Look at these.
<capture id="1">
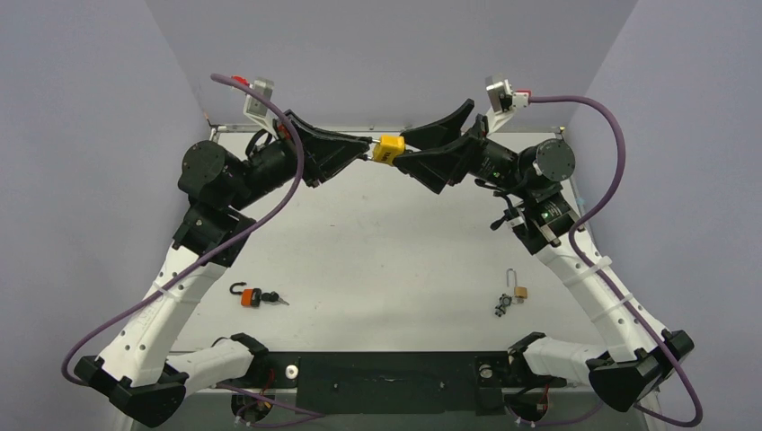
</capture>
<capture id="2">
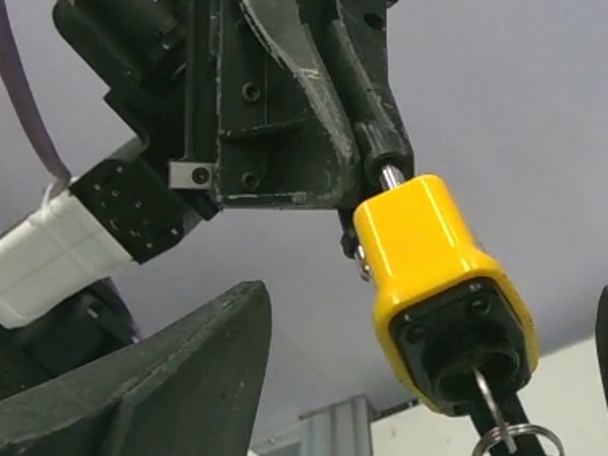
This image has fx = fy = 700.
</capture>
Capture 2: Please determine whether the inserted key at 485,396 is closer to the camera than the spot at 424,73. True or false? True
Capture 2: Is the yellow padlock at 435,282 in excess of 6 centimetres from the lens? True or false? True
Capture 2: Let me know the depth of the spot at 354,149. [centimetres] Roughly 18.0 centimetres.
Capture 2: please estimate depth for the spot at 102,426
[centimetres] 8.4 centimetres from the camera.
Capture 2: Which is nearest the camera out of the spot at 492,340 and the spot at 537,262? The spot at 492,340 is nearer.
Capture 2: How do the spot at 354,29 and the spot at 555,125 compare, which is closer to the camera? The spot at 354,29 is nearer the lens.
